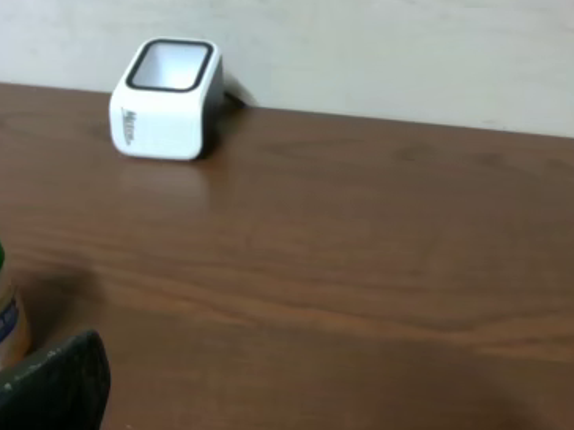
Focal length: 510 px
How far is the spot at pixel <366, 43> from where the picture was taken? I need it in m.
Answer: 0.557m
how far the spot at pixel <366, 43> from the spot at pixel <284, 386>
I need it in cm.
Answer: 40.2cm
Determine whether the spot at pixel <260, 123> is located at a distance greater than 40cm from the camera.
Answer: yes
